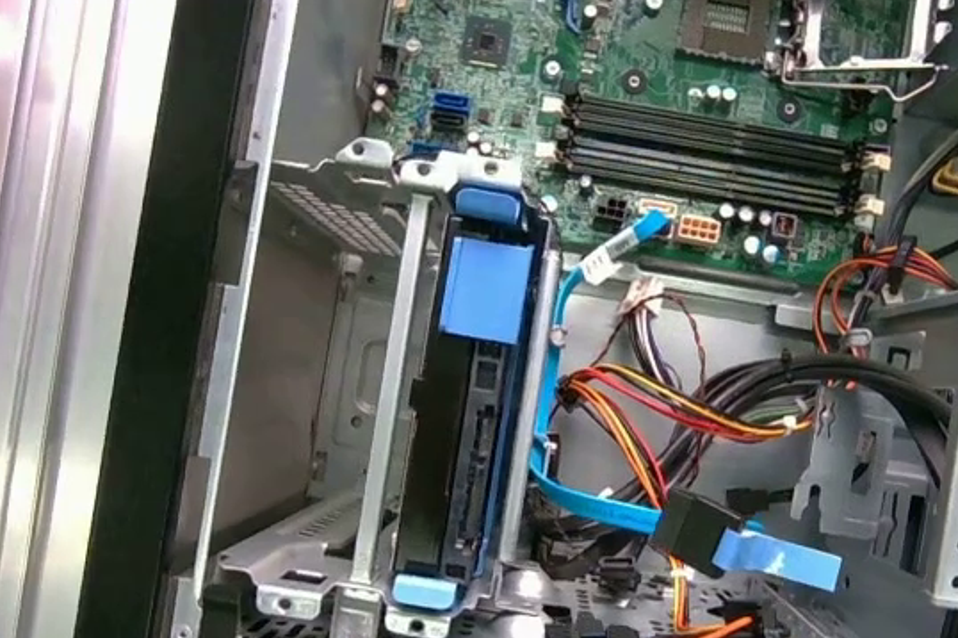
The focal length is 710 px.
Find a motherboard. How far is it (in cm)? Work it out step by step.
Position in the image: (613, 66)
Opposite edges: (367, 96), (890, 117)
Apparent size = √((890 - 367)² + (117 - 96)²) = 523 px
True size ≈ 24.8 cm
Distance from the camera = focal length · true size / apparent size = 710 · 24.8 / 523 = 33.7 cm
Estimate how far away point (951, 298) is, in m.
0.252
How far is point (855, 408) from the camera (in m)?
0.292
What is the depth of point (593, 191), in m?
0.330
